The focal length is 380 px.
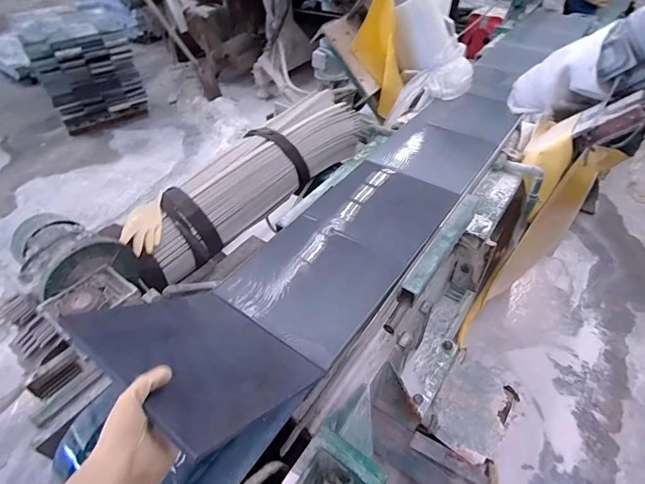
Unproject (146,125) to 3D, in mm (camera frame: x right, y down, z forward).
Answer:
(-1100, -730, 2342)

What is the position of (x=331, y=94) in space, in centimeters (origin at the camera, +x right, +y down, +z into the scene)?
(3.1, -52.4, 133.6)

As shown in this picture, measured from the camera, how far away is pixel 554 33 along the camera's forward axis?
1735 millimetres

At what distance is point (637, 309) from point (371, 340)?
137.5 centimetres

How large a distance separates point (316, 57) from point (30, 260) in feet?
5.883

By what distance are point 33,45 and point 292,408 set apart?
6.869 ft

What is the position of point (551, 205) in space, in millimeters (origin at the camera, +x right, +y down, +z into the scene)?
(713, -114, 1171)

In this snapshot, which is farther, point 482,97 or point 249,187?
point 482,97

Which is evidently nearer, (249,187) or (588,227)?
(249,187)

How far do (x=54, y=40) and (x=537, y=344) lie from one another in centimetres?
256.6

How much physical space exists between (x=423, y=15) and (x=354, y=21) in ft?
0.833

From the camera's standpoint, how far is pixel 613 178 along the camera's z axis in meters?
1.942

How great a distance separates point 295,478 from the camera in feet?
1.925

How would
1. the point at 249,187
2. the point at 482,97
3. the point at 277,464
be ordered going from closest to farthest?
1. the point at 277,464
2. the point at 249,187
3. the point at 482,97

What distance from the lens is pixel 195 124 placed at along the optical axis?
7.904ft

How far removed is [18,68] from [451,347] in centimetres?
273.4

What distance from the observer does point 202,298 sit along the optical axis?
73.2 centimetres

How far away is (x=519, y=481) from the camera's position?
1.177 meters

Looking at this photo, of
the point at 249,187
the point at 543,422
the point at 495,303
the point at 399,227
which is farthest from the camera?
the point at 495,303

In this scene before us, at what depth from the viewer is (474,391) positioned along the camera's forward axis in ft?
3.300

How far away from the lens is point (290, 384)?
1.930ft

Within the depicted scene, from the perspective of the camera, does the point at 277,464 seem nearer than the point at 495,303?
Yes

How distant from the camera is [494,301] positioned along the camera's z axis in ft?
5.214
